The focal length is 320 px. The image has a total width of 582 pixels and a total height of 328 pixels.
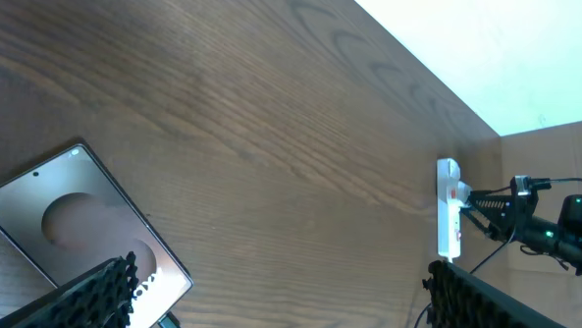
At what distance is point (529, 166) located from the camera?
95.4cm

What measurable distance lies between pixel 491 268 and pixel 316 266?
2.173ft

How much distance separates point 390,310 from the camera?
52.0 cm

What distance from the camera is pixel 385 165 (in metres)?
0.57

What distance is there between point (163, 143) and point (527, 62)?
30.60 inches

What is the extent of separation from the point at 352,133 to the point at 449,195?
0.954 feet

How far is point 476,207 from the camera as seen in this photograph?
1.927 feet

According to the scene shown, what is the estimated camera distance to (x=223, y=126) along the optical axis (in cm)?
36.0

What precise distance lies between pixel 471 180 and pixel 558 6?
1.389 feet

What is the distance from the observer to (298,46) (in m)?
0.46

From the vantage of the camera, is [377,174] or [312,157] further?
[377,174]

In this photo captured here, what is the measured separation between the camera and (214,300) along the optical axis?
325mm

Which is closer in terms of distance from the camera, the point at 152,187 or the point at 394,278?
the point at 152,187

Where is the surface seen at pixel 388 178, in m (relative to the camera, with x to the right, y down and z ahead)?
(0.173, 0.025, 0.567)

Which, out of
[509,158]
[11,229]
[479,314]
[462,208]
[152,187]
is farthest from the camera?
[509,158]

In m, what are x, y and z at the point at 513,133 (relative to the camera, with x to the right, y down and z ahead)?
(0.716, -0.099, 1.020)

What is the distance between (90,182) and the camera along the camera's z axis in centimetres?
26.0

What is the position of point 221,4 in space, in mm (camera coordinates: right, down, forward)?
(-83, -191, 379)

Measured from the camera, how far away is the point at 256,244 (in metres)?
0.37

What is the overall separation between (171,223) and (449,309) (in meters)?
0.27

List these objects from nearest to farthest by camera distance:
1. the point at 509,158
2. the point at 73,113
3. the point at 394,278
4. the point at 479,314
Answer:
the point at 479,314 → the point at 73,113 → the point at 394,278 → the point at 509,158

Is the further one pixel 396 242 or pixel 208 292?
pixel 396 242

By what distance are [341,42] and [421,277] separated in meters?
0.45
